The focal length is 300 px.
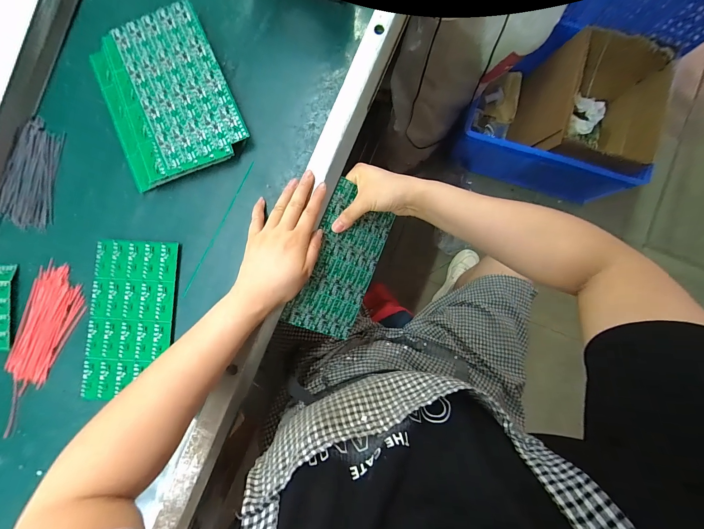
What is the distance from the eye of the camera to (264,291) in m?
0.33

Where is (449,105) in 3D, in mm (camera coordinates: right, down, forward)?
(266, -435, 836)

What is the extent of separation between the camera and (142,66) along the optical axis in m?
0.37

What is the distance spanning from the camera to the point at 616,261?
27.3 cm

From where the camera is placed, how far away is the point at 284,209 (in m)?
0.35

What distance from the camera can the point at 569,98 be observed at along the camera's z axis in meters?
0.79

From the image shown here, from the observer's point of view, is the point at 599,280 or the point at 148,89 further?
the point at 148,89

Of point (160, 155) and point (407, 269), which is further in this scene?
point (407, 269)

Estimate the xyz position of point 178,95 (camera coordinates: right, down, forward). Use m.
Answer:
(-0.209, -0.203, 0.366)

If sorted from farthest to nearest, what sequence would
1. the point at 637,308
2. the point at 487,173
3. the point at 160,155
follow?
the point at 487,173 > the point at 160,155 > the point at 637,308

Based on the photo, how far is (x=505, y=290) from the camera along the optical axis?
554mm

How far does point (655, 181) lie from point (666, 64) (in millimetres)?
366

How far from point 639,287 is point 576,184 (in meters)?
0.91

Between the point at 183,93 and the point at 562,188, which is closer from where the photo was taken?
the point at 183,93

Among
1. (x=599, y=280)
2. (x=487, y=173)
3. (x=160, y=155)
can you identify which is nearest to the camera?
(x=599, y=280)

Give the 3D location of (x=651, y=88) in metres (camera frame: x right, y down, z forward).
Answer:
(0.848, -0.499, 0.862)

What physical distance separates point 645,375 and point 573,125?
100.6 centimetres

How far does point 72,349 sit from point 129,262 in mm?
126

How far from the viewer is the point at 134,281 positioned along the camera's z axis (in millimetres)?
373

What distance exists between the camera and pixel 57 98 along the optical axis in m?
0.39

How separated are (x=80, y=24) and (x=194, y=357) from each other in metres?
0.46

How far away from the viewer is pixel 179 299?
374 millimetres

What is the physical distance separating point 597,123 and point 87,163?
134.7 centimetres
